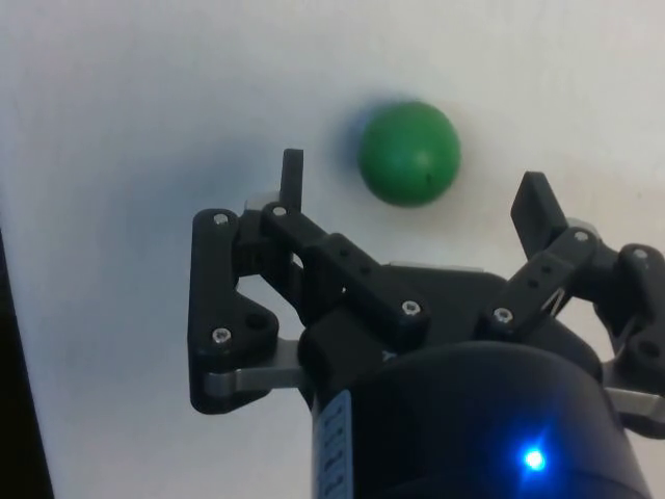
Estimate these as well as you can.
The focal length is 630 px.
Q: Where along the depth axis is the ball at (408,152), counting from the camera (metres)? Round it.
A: 0.25 m
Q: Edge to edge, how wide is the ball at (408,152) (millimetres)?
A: 42 mm
